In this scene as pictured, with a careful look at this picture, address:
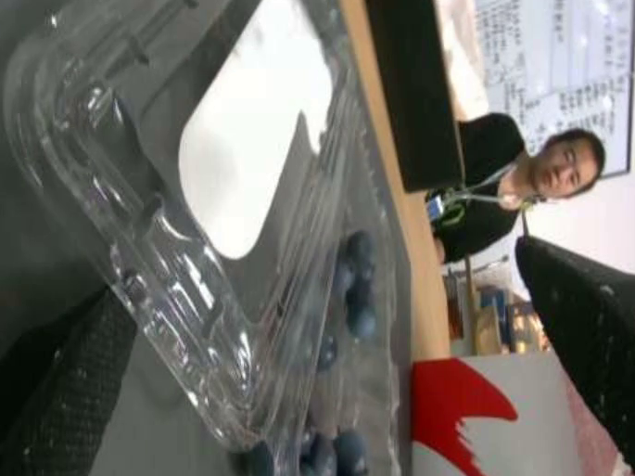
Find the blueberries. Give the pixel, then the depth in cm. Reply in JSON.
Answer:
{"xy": [330, 458], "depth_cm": 20.2}

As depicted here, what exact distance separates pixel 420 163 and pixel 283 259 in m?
0.407

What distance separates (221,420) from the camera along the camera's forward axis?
152 mm

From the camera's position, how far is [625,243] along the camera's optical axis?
2.818m

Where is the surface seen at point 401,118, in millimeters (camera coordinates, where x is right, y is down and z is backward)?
(103, -111, -570)

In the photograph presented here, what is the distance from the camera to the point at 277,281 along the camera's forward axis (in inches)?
8.20

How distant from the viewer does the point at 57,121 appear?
10.6cm

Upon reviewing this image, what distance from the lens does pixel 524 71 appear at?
2496mm

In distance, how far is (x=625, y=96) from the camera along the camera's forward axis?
2474 mm

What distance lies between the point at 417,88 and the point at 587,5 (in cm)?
221.2

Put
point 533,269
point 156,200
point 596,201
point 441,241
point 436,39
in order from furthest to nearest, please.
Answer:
1. point 596,201
2. point 441,241
3. point 436,39
4. point 156,200
5. point 533,269

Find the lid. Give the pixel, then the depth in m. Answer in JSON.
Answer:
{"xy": [214, 169], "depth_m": 0.172}

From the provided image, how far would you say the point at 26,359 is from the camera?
0.078 meters

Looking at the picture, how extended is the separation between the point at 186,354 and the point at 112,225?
0.130 ft

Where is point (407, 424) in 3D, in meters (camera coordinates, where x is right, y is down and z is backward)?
(0.084, 0.132, -0.435)

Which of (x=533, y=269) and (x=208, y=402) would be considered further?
(x=208, y=402)

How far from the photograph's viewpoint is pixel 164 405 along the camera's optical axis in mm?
129

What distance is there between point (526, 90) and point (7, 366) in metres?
2.814

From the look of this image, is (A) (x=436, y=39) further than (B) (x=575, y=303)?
Yes
